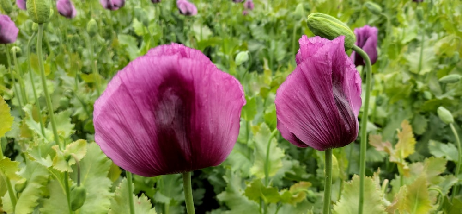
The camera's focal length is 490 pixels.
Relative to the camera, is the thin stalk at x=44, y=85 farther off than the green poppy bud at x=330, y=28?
yes
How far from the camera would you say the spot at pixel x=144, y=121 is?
259 mm
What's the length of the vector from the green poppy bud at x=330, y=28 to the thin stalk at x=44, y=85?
219 mm
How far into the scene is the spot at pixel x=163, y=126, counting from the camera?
262 mm
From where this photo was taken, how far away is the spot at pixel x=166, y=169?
272 mm
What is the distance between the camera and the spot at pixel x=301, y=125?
289 mm
